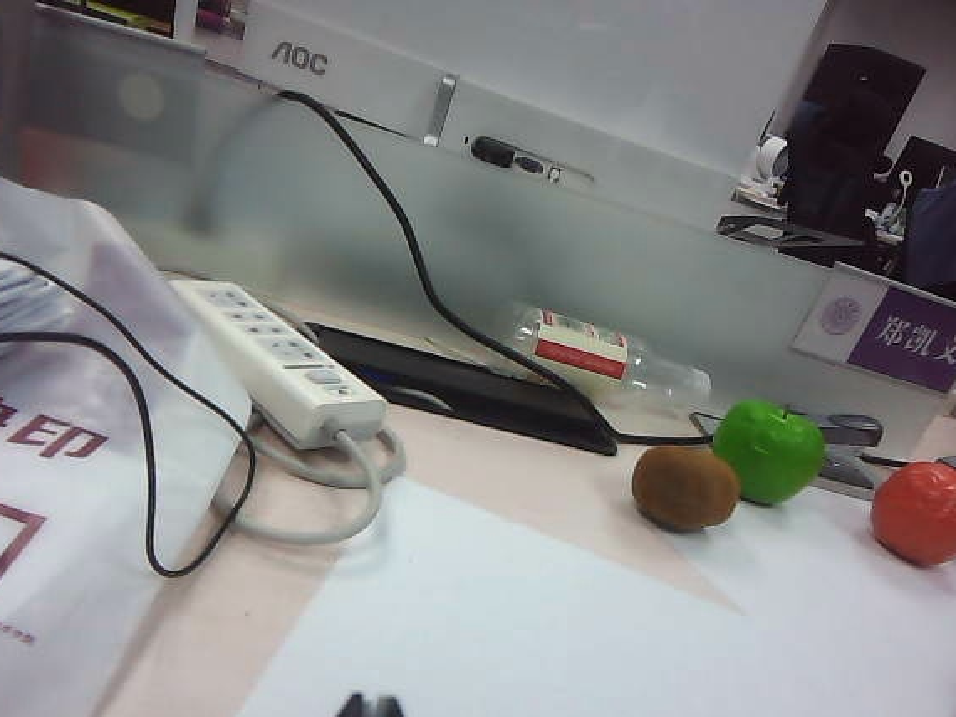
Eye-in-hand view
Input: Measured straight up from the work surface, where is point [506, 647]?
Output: 0mm
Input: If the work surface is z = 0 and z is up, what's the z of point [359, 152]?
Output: 136mm
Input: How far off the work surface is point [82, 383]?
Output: 30mm
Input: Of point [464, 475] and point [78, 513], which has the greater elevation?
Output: Point [78, 513]
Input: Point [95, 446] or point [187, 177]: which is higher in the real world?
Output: Point [187, 177]
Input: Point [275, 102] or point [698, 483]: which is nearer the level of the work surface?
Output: Point [698, 483]
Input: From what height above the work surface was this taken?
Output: 253mm
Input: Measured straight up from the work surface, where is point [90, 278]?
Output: 52mm
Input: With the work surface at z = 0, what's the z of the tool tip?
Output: 177mm
